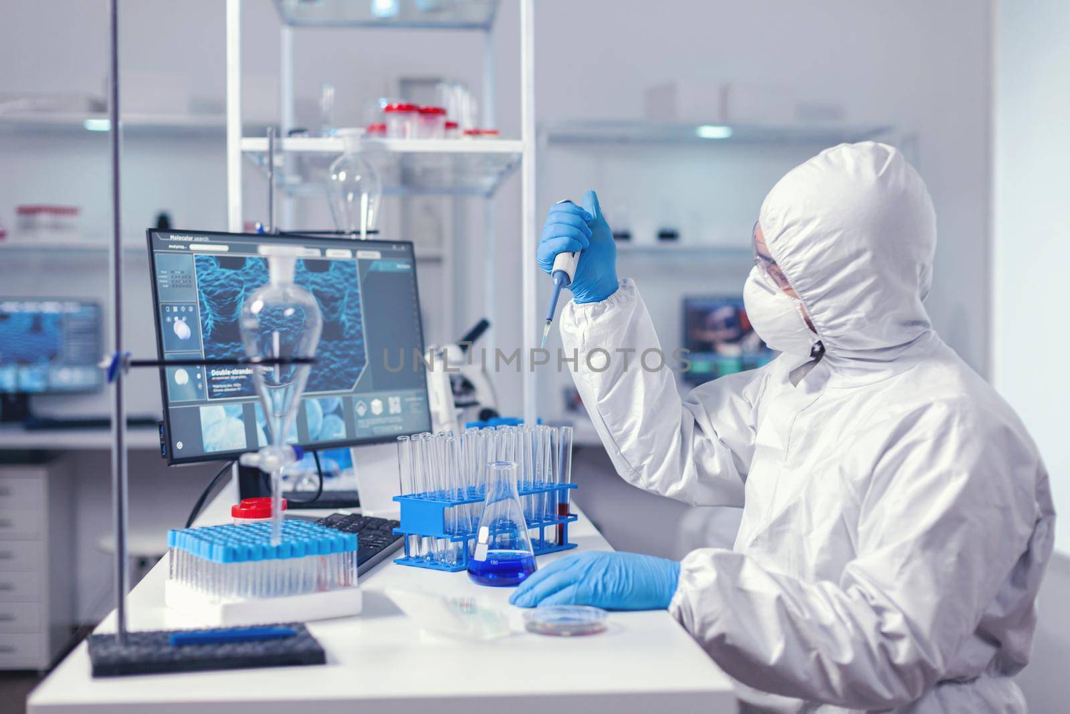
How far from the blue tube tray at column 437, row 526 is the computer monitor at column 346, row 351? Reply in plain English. Just about 0.40 m.
